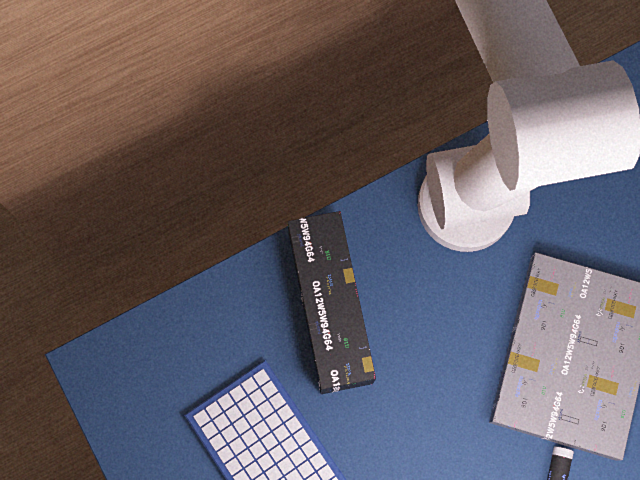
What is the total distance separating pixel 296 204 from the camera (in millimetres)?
2337

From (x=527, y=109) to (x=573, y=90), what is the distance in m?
0.05

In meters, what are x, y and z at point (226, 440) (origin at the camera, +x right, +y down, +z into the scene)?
(-0.123, 0.265, 1.382)

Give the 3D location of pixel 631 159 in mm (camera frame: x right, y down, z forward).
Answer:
(279, -72, 938)

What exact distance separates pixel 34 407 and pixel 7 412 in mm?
57

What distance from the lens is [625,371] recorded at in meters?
1.39

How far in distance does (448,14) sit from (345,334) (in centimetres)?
98.9

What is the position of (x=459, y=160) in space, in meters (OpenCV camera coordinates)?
(0.177, -0.101, 1.331)

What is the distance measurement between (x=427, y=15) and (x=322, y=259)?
2.820 ft

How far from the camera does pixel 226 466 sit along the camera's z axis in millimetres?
1371

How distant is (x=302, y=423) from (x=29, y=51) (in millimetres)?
621

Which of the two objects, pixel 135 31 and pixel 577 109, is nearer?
pixel 577 109

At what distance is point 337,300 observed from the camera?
4.485ft

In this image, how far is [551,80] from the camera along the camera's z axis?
929mm

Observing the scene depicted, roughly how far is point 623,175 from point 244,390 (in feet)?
2.01

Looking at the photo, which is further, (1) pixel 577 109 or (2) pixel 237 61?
(2) pixel 237 61

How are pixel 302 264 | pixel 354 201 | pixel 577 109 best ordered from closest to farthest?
pixel 577 109
pixel 302 264
pixel 354 201

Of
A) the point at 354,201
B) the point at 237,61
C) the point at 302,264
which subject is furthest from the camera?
the point at 237,61

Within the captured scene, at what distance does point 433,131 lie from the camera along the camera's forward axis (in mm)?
2380

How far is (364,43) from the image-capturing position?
2031 mm

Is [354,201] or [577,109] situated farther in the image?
[354,201]

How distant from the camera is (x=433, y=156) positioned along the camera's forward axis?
52.93 inches

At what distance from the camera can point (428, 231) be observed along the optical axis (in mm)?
1454
